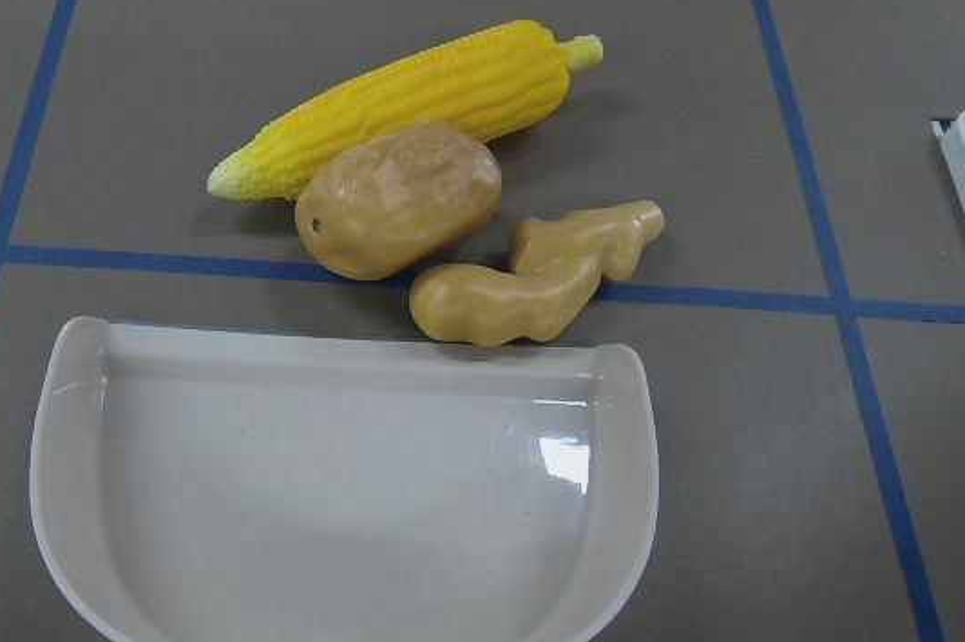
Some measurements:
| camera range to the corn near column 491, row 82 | 0.391 m |
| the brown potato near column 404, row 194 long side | 0.087 m |
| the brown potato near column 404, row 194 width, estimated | 0.051 m |
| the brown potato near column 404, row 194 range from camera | 0.342 m |
